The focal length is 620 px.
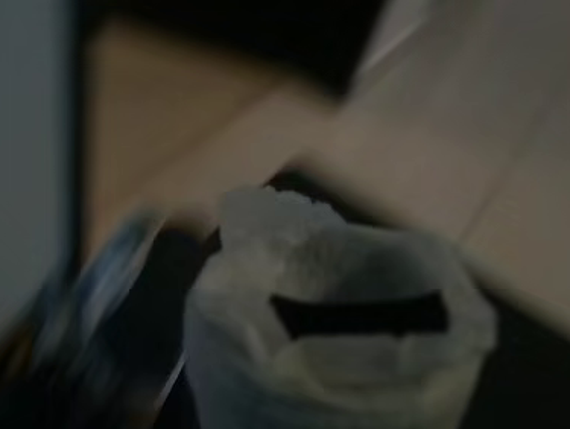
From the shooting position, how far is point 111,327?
0.615m

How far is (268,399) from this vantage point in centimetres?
6.7

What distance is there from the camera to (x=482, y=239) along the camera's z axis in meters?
1.062

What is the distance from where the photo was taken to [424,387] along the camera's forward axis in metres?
0.070

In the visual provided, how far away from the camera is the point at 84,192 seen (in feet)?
1.906

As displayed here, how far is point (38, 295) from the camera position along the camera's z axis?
0.606m

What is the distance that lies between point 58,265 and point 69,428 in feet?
0.559

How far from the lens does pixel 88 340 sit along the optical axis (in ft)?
1.998

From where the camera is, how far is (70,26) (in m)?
0.451

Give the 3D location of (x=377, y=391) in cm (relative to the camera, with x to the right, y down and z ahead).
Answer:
(1.0, 1.9, 6.8)

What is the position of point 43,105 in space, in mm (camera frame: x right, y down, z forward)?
(-187, -84, 471)

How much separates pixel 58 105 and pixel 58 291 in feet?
0.708

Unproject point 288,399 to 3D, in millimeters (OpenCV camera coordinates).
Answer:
(0, 20, 67)

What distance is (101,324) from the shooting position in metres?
0.616
